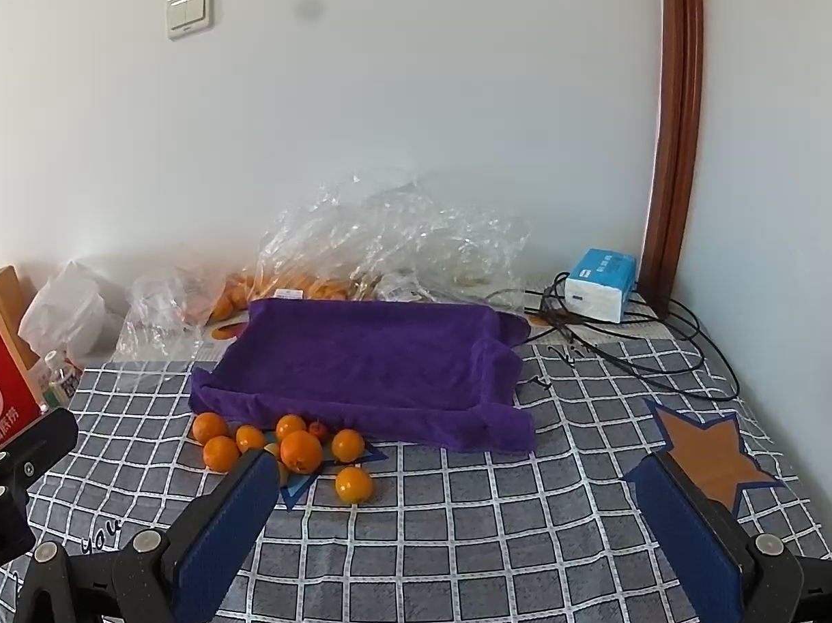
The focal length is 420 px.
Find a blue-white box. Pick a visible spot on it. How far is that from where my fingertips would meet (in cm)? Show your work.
Where the fingertips would meet: at (461, 448), depth ≈ 12.9 cm
Blue-white box: at (599, 284), depth ≈ 57.8 cm
Forward = object depth - fingertip depth = 57.8 - 12.9 = 44.9 cm
Right of the fingertips ≈ 20.2 cm
Down from the fingertips ≈ -10.5 cm
Distance = √(forward² + right² + down²) = √(44.9² + 20.2² + (-10.5)²) = 50.3 cm
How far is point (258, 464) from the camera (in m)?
0.097
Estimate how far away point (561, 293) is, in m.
0.674
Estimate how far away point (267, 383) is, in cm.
47.9
